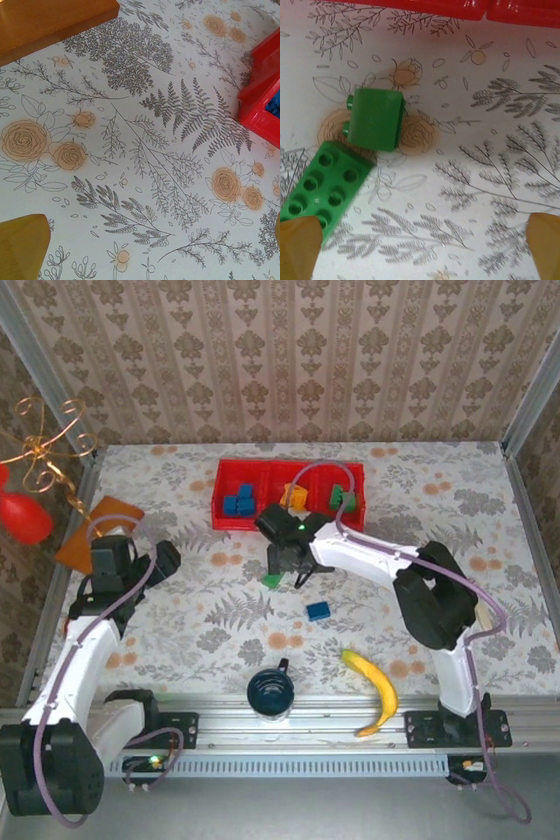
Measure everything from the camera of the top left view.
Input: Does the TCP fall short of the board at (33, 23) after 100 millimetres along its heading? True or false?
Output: True.
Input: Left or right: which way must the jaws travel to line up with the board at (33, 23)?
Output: Left.
